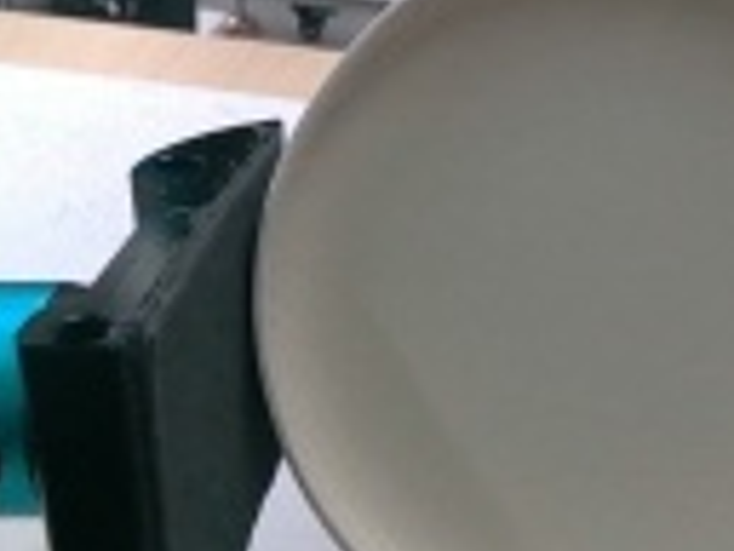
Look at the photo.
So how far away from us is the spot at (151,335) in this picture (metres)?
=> The spot at (151,335) is at a depth of 0.08m.
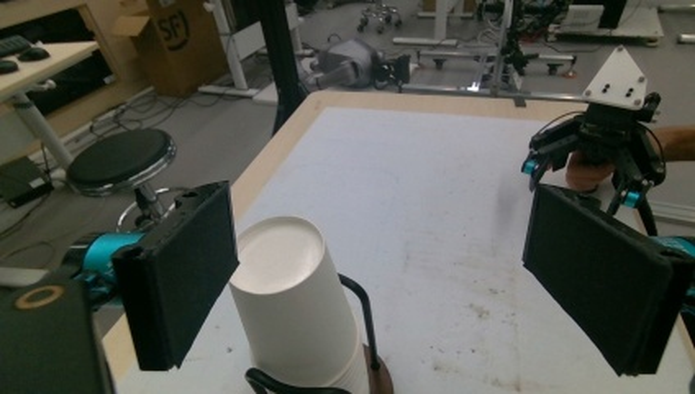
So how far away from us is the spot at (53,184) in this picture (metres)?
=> The spot at (53,184) is at a depth of 1.75m.
